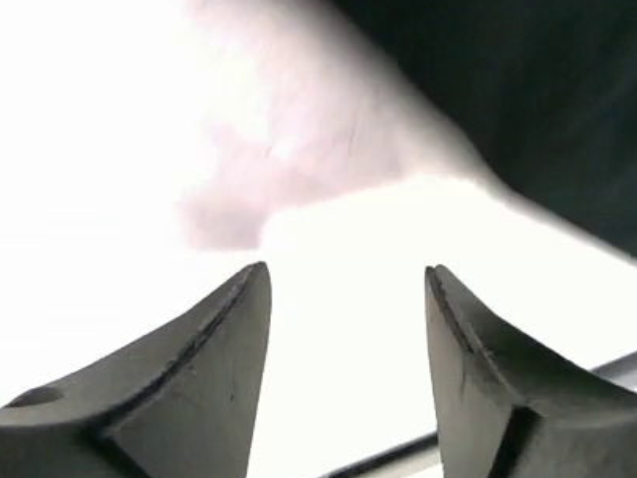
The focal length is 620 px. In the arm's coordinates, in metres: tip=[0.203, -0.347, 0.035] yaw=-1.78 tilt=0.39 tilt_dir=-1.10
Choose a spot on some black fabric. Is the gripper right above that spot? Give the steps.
Black fabric: pixel (633, 3)
Going straight down, the gripper lands at: (329, 226)
Offset right in the image ≈ 0.071 m
Offset up in the image ≈ 0.056 m
Image right, in the arm's axes = (cos(yaw), sin(yaw)) = (cos(-1.78), sin(-1.78)) = (-0.208, -0.978)
Image up, in the arm's axes = (-sin(yaw), cos(yaw)) = (0.978, -0.208)
Move = offset right × image right + offset up × image up = 0.071 × (-0.208, -0.978) + 0.056 × (0.978, -0.208) = (0.040, -0.081) m
New position = tip + move = (0.203, -0.347) + (0.040, -0.081) = (0.243, -0.428) m
Length of the move = √(0.040² + (-0.081)²) = 0.090 m
Lined up (within 0.02 m)? 0.090 ≥ 0.02, so no
